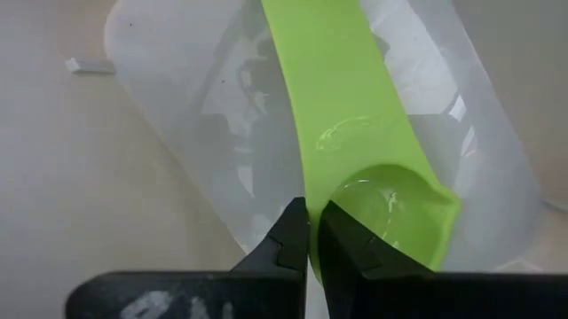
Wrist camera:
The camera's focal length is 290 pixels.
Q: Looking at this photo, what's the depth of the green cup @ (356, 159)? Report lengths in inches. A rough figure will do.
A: 4 inches
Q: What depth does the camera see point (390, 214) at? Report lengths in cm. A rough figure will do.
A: 12 centimetres
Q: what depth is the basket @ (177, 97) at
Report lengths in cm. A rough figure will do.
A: 12 centimetres
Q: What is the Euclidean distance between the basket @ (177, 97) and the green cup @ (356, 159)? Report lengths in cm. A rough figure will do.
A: 8 centimetres
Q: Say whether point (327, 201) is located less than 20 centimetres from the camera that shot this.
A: Yes
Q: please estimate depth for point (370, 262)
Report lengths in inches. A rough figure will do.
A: 2 inches
